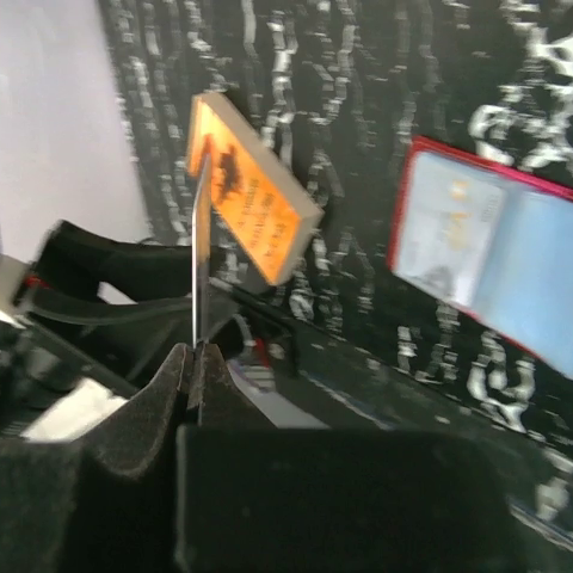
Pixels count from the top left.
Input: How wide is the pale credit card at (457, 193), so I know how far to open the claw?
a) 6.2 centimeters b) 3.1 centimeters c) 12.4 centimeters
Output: a) 6.2 centimeters
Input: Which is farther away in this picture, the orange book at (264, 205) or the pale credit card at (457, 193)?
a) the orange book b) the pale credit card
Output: a) the orange book
